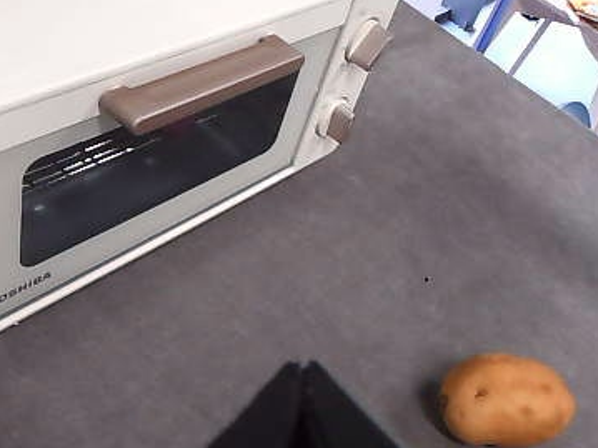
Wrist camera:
### What's farther from the viewpoint: the spot at pixel column 422, row 348 or the spot at pixel column 595, row 255? Answer in a sentence.
Given the spot at pixel column 422, row 348 and the spot at pixel column 595, row 255, the farther one from the lens is the spot at pixel column 595, row 255.

### what is distance of the spot at pixel column 407, row 165 to the camera
[cm] Round it. Answer in a sentence.
From where the picture was taken, the spot at pixel column 407, row 165 is about 74 cm away.

### how far between the spot at pixel column 235, row 85 and the spot at pixel column 422, row 348
[cm] Round it. Answer in a sentence.
Between the spot at pixel column 235, row 85 and the spot at pixel column 422, row 348, the distance is 27 cm.

### Is the distance from the camera to the spot at pixel column 87, row 55 greater than the distance to the spot at pixel column 343, row 72? (yes/no)
No

### Is the separation between the spot at pixel column 357, row 357 and the camera under 100 cm? (yes/no)
Yes

### What's the depth of the spot at pixel column 235, row 85 in this frame in cm? Round it. Answer in a sentence.
The camera sees the spot at pixel column 235, row 85 at a depth of 43 cm.

### Any idea how far the spot at pixel column 595, row 255 is from the spot at pixel column 407, row 165 in cm? Round it. Answer in a sentence.
Measured in 3D, the distance from the spot at pixel column 595, row 255 to the spot at pixel column 407, row 165 is 20 cm.

